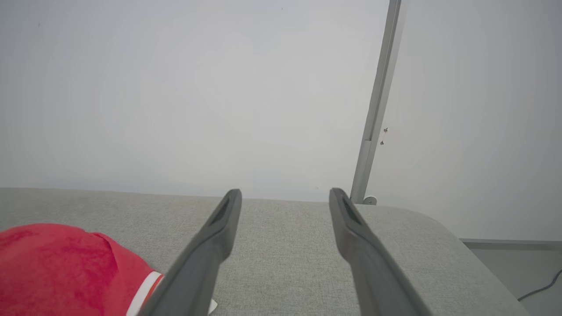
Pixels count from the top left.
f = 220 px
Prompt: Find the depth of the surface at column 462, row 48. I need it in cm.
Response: 54.3

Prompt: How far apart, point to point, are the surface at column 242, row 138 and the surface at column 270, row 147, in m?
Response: 0.077

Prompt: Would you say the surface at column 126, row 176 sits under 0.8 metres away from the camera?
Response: Yes

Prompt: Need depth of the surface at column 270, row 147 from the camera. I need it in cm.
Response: 57.7

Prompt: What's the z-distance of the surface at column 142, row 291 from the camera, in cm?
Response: 20.9

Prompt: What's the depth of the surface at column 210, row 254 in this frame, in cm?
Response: 7.7

